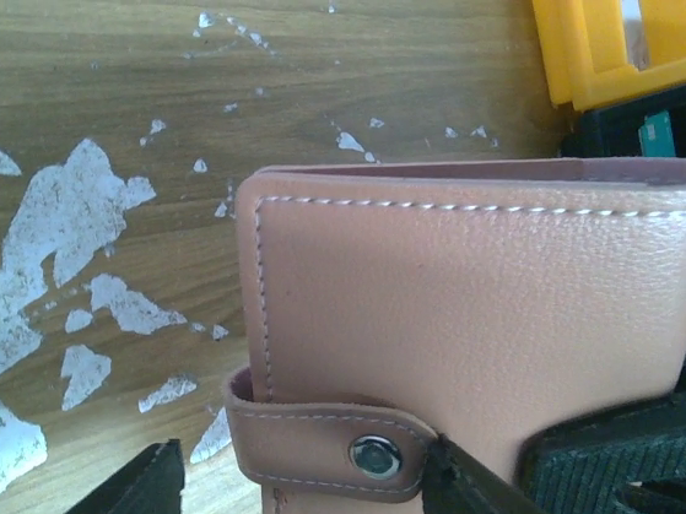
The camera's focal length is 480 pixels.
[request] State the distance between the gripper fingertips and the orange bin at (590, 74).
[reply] 26.1 centimeters
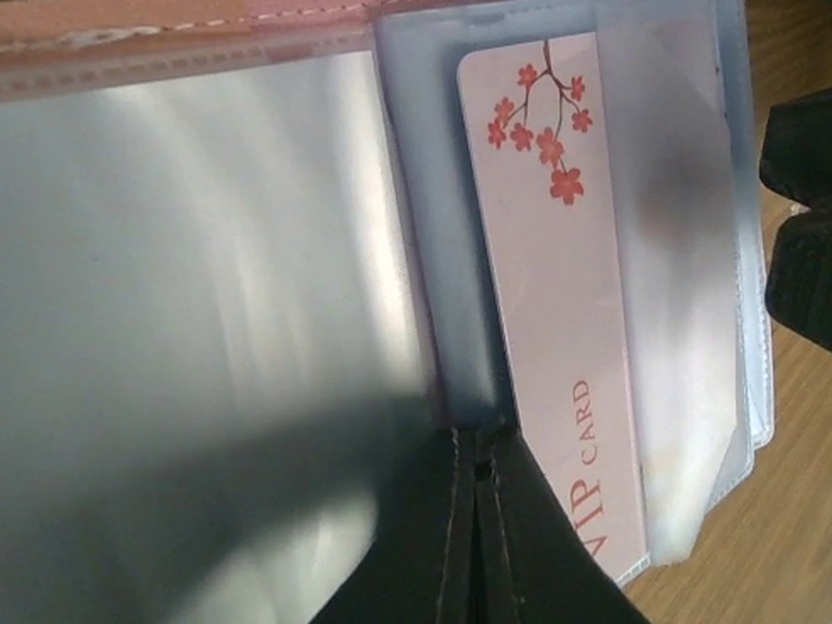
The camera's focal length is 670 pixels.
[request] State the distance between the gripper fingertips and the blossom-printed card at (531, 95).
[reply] 5.3 centimeters
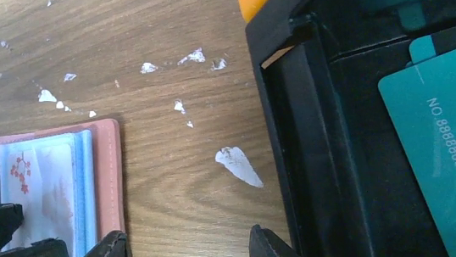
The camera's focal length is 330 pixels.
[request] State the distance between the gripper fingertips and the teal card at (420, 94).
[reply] 8.8 centimeters
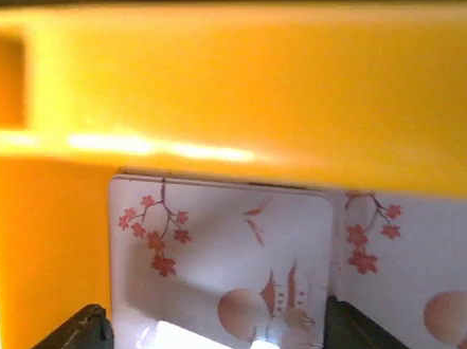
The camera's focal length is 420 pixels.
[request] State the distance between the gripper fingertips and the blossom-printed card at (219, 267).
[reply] 1.6 centimeters
